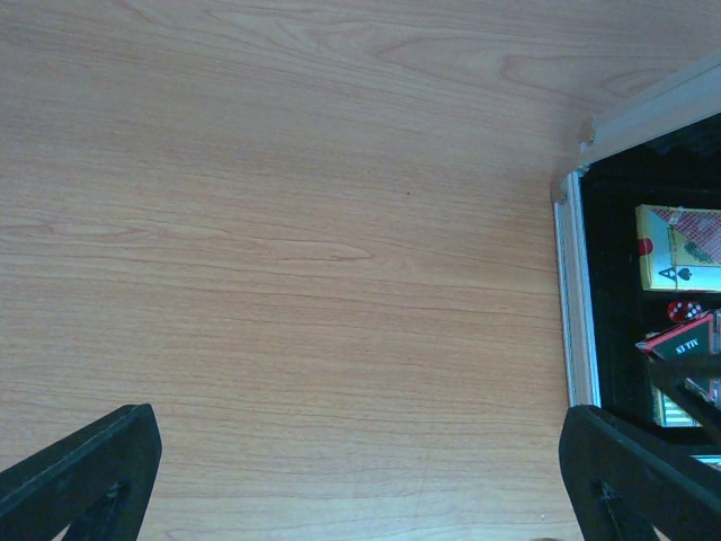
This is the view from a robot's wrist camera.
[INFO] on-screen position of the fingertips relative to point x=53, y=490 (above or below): above
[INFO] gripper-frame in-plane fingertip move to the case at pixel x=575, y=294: right by 6.2 in, down by 3.0 in
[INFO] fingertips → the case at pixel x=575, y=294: 10.8 in
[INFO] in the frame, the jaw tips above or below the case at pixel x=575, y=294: below
